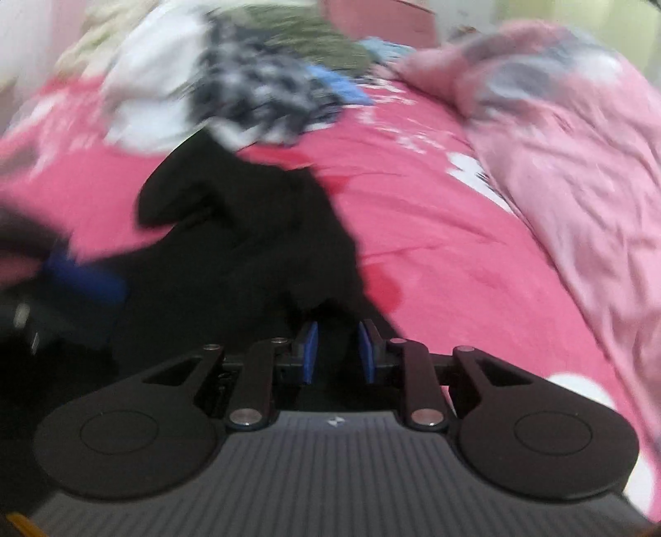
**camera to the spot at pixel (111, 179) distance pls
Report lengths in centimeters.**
Maybe 23.2 centimeters.

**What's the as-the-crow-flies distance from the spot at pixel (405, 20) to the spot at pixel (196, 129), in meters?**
My estimate is 1.135 meters.

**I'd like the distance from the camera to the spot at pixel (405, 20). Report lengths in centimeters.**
Close to 97.6 centimeters.

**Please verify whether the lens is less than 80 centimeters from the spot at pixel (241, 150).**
yes

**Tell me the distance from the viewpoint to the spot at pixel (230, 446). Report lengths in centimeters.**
Close to 4.6 centimeters.

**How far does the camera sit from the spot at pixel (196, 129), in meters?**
It's about 0.317 meters away.

